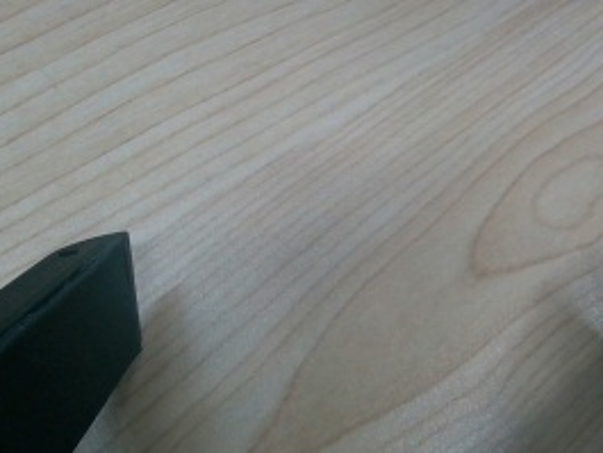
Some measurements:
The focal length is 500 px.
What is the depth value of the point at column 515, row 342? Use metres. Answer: 0.094
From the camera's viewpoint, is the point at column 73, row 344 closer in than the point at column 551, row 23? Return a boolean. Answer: True
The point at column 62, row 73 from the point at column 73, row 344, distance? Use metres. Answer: 0.087
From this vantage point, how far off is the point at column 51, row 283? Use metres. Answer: 0.069
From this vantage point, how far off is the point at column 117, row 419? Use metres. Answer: 0.092
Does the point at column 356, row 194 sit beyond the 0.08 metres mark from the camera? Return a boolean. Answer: True
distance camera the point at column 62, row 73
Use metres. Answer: 0.130
